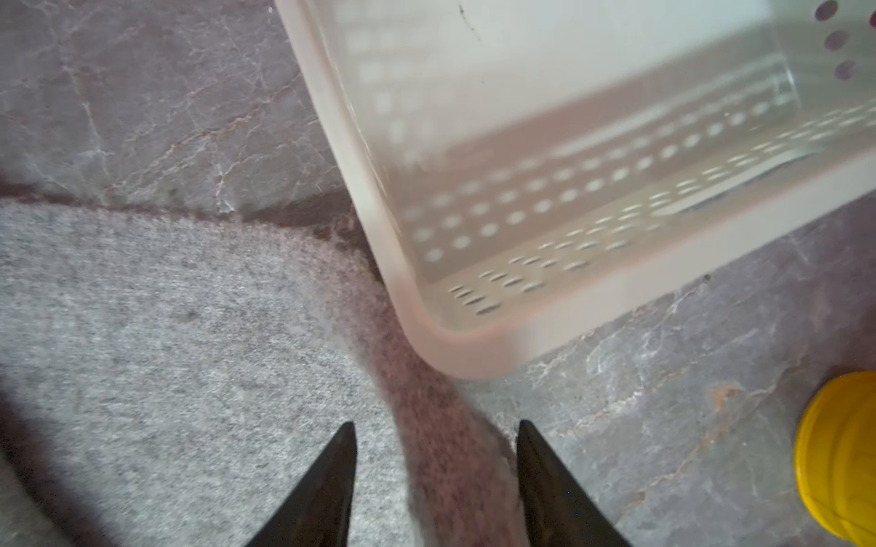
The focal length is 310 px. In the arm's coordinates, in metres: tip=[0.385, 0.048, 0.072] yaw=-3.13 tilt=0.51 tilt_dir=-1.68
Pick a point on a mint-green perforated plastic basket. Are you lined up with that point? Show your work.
Mint-green perforated plastic basket: at (474, 343)
Spot straight below the gripper: (425, 382)
Offset right in the image ≈ 0.008 m
Offset up in the image ≈ 0.034 m
Image right, in the arm's axes = (cos(yaw), sin(yaw)) = (cos(-3.13), sin(-3.13)) = (-1.000, -0.012)
Image up, in the arm's axes = (-sin(yaw), cos(yaw)) = (0.012, -1.000)
Move = offset right × image right + offset up × image up = 0.008 × (-1.000, -0.012) + 0.034 × (0.012, -1.000) = (-0.008, -0.034) m
Goal = tip + move = (0.385, 0.048) + (-0.008, -0.034) = (0.377, 0.014) m
Distance to move = √((-0.008)² + (-0.034)²) = 0.035 m
Lined up (within 0.02 m)? 0.035 ≥ 0.02, so no
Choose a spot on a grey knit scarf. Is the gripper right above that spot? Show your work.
Grey knit scarf: at (166, 308)
Spot straight below the gripper: (425, 382)
Offset right in the image ≈ -0.123 m
Offset up in the image ≈ 0.034 m
Image right, in the arm's axes = (cos(yaw), sin(yaw)) = (cos(-3.13), sin(-3.13)) = (-1.000, -0.012)
Image up, in the arm's axes = (-sin(yaw), cos(yaw)) = (0.012, -1.000)
Move = offset right × image right + offset up × image up = -0.123 × (-1.000, -0.012) + 0.034 × (0.012, -1.000) = (0.123, -0.033) m
Goal = tip + move = (0.385, 0.048) + (0.123, -0.033) = (0.508, 0.015) m
Distance to move = √(0.123² + (-0.033)²) = 0.127 m
Lined up (within 0.02 m)? 0.127 ≥ 0.02, so no
